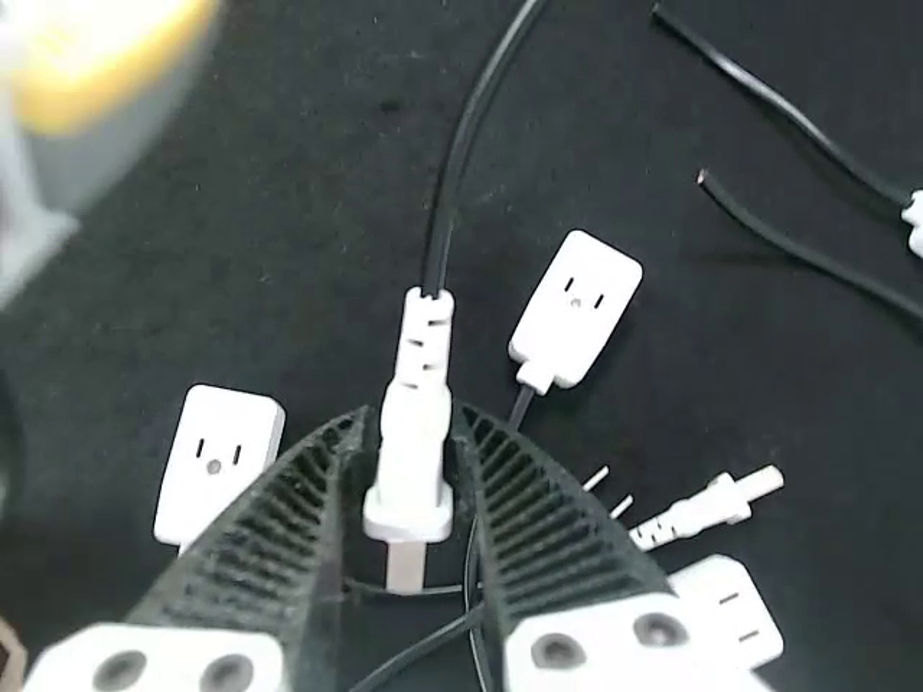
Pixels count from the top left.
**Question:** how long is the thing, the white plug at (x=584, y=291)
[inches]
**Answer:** 2 in

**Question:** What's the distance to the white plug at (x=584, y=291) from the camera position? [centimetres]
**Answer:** 23 cm

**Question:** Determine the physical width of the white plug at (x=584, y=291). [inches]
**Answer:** 1 in

